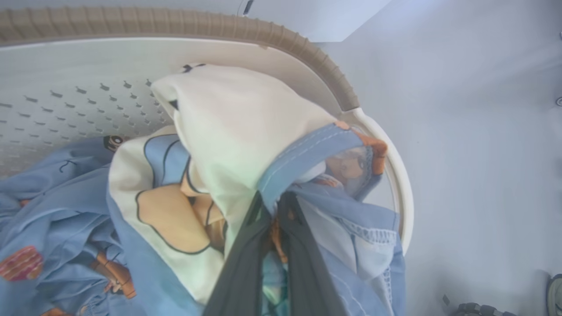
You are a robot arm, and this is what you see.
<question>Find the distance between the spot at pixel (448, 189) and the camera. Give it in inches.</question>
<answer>It's roughly 16.2 in from the lens.</answer>
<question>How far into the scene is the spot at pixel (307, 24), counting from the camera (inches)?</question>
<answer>About 8.3 in.</answer>
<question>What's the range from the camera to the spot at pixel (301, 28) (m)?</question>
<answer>It's 0.213 m away.</answer>
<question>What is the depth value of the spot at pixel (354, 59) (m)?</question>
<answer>Depth: 0.359 m.</answer>
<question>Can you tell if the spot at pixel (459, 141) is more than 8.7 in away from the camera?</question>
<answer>Yes</answer>
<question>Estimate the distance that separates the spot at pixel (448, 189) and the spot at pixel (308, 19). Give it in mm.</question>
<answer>Approximately 407 mm.</answer>
